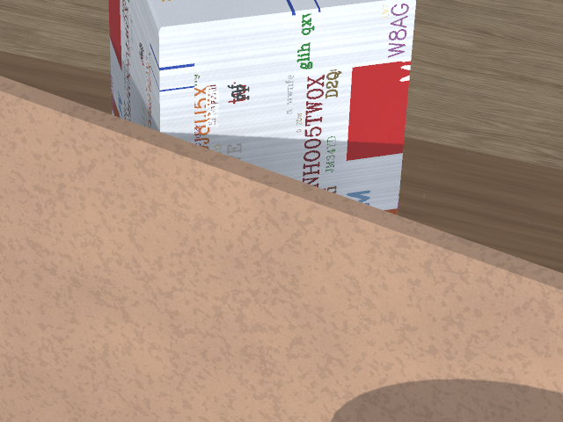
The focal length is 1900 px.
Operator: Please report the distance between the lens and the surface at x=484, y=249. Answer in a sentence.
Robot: From the viewpoint of this photo, the surface at x=484, y=249 is 485 mm away.
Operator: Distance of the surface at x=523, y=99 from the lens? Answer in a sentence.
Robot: The photo places the surface at x=523, y=99 at a depth of 2122 mm.
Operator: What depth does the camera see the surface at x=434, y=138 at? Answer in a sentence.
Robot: Looking through the camera, the surface at x=434, y=138 is about 2061 mm away.
